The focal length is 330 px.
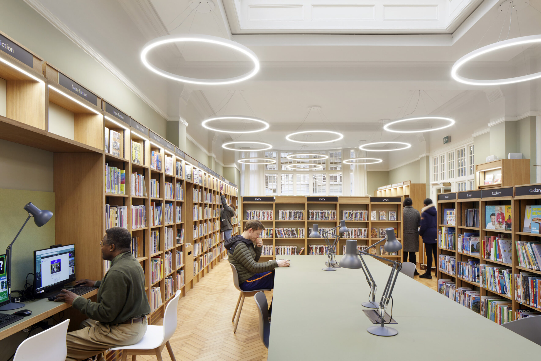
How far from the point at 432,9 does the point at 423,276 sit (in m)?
5.20

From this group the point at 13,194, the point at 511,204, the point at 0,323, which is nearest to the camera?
the point at 0,323

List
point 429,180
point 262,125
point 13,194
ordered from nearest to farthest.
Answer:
point 13,194 < point 262,125 < point 429,180

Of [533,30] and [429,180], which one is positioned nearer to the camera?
[533,30]

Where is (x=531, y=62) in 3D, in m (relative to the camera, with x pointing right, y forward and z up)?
(4.96, 6.32, 2.23)

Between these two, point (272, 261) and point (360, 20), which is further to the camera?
point (360, 20)

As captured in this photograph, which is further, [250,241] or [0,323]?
[250,241]

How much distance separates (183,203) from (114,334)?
354cm

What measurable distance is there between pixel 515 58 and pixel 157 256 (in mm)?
7503

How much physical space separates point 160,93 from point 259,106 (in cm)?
396

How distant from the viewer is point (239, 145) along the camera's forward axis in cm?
1597

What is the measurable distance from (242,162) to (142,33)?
29.1 ft

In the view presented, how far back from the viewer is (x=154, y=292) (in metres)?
4.27

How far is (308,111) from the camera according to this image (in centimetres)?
1030

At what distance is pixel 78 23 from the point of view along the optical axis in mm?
3551

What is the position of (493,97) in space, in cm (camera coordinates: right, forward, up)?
(480, 716, 178)

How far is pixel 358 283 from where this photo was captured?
3191 millimetres

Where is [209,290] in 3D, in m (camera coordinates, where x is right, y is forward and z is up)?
(-1.14, 6.22, -2.06)

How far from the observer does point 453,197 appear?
5051mm

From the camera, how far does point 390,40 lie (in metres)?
5.87

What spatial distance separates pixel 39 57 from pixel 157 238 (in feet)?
9.44

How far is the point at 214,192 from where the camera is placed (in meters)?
9.33

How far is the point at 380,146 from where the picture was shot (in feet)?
52.0
